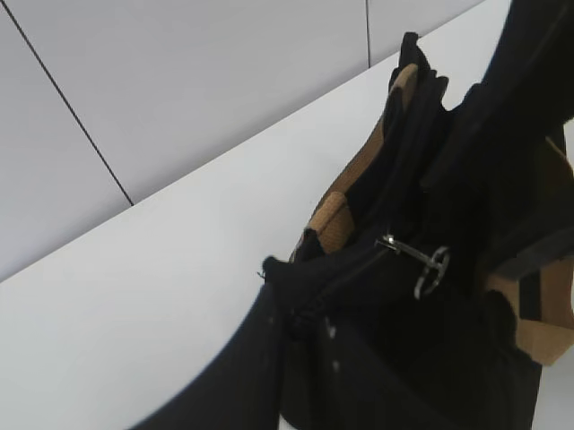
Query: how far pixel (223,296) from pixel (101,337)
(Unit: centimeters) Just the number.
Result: 11.2
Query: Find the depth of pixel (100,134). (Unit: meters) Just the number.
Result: 0.437
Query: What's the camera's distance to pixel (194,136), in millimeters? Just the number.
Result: 504
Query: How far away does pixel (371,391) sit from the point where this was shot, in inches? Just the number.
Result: 2.8
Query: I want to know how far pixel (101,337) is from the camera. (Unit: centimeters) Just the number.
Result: 39.3
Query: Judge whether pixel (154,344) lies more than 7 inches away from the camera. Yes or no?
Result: Yes.
